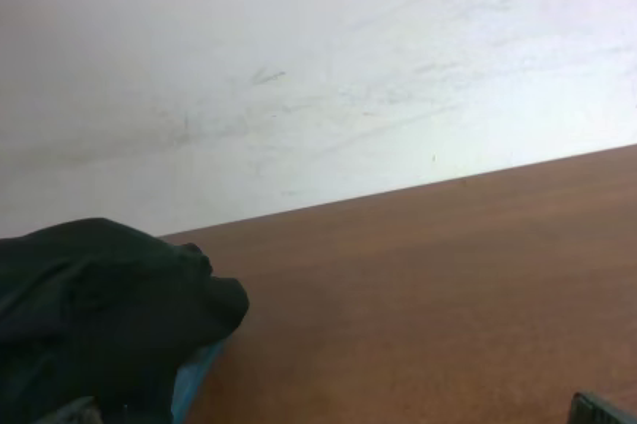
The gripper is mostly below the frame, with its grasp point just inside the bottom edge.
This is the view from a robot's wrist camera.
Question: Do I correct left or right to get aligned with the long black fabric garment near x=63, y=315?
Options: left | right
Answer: left

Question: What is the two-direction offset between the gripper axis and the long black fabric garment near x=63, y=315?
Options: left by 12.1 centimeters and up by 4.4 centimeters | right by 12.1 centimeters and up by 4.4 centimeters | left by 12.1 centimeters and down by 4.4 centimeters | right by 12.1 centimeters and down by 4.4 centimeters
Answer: left by 12.1 centimeters and down by 4.4 centimeters

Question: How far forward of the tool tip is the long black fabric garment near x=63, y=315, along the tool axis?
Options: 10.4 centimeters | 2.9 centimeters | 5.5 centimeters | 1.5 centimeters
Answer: 10.4 centimeters

